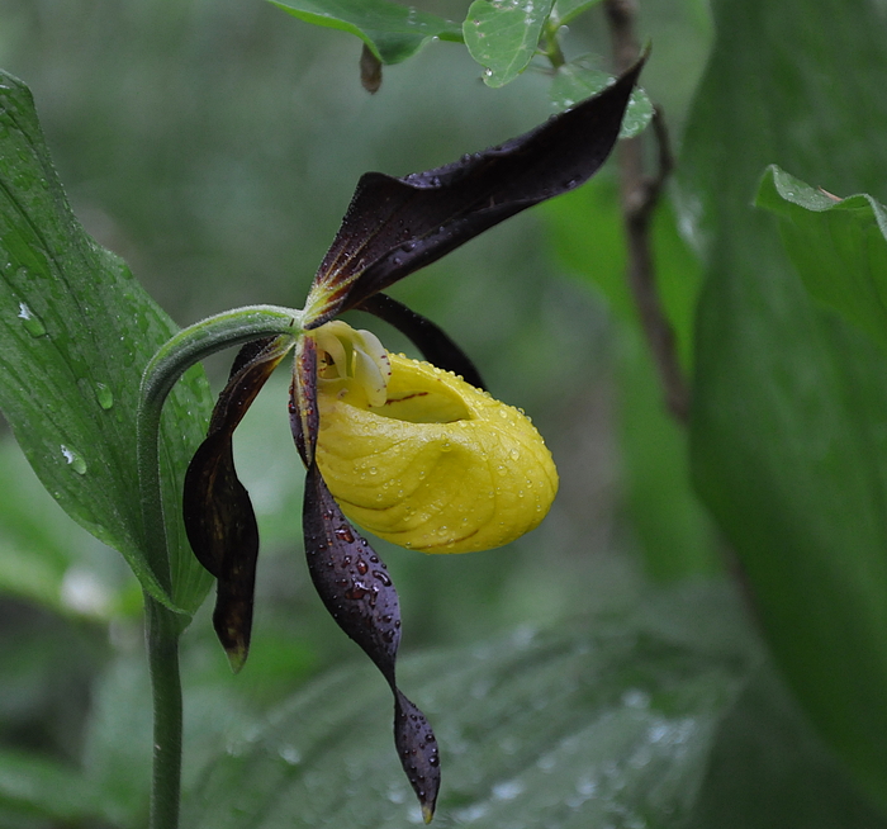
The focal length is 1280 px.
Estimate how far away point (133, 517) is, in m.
0.17
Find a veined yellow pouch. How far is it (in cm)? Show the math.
Pixel: (433, 462)
Edge pixels: (319, 418), (550, 502)
Apparent size = sqrt((550 - 319)^2 + (502 - 418)^2) = 246 px
True size: about 3.4 cm
Distance = focal length * true size / apparent size = 1280 * 3.4 / 246 = 17.7 cm
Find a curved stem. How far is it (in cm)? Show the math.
Pixel: (160, 389)
Edge pixels: (155, 597), (228, 311)
Apparent size = sqrt((228 - 155)^2 + (597 - 311)^2) = 295 px
True size: about 3.9 cm
Distance = focal length * true size / apparent size = 1280 * 3.9 / 295 = 16.9 cm
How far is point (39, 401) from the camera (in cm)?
16.9
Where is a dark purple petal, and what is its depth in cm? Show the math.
Pixel: (366, 621)
Edge pixels: (308, 469), (432, 814)
Apparent size = sqrt((432 - 308)^2 + (814 - 469)^2) = 367 px
True size: about 4.8 cm
Distance = focal length * true size / apparent size = 1280 * 4.8 / 367 = 16.7 cm
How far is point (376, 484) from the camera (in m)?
0.18
